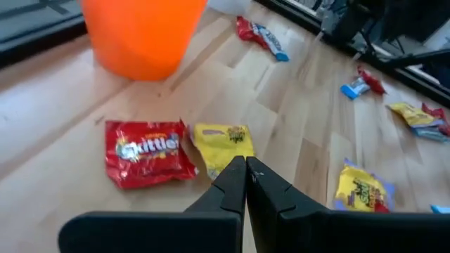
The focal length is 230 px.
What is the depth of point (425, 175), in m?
0.361
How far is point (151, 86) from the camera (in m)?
0.279
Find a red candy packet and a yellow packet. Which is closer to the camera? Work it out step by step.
Red candy packet: at (148, 161), depth ≈ 20.4 cm
Yellow packet: at (222, 140), depth ≈ 24.9 cm
Comparison: 20.4 < 24.9
Closer: red candy packet
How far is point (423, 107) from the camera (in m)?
0.498
